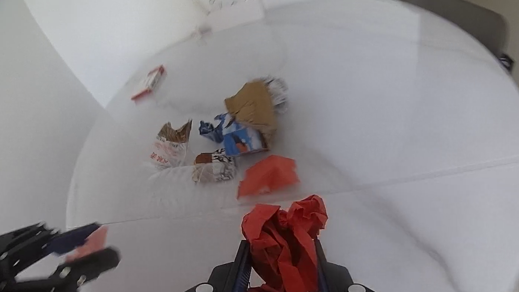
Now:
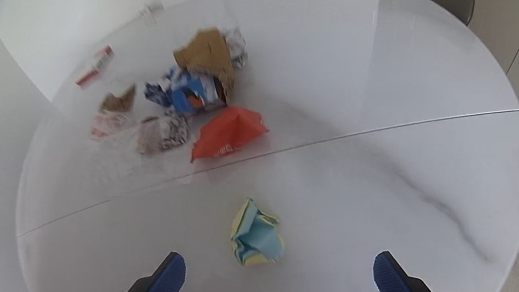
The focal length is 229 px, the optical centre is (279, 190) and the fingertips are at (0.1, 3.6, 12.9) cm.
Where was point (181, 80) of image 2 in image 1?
[231, 126]
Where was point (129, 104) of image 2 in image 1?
[185, 137]
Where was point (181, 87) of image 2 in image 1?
[231, 133]
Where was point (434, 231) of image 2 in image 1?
[421, 274]
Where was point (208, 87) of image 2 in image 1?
[253, 137]
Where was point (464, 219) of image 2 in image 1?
[452, 265]
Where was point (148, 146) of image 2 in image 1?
[202, 178]
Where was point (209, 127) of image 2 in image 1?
[252, 171]
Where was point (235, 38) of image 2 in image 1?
[277, 88]
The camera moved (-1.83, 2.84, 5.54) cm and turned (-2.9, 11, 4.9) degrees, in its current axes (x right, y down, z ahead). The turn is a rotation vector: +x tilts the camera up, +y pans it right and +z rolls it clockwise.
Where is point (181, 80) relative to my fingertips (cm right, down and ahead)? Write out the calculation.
Same point in image 1: (231, 126)
Lens distortion: too large to triangulate
Depth by eye ≈ 20.2 cm
Right of the camera ≈ -10.1 cm
Down from the camera ≈ -11.4 cm
From the fingertips = (right, down, depth) - fingertips = (-10.1, -11.4, 20.2) - (0.1, 3.6, 12.9) = (-10.2, -15.0, 7.3) cm
Between the fingers? no
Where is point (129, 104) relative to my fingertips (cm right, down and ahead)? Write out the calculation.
Same point in image 1: (185, 137)
Lens distortion: too large to triangulate
Depth by eye ≈ 22.7 cm
Right of the camera ≈ -18.8 cm
Down from the camera ≈ -10.7 cm
From the fingertips = (right, down, depth) - fingertips = (-18.8, -10.7, 22.7) - (0.1, 3.6, 12.9) = (-18.9, -14.3, 9.8) cm
Between the fingers? no
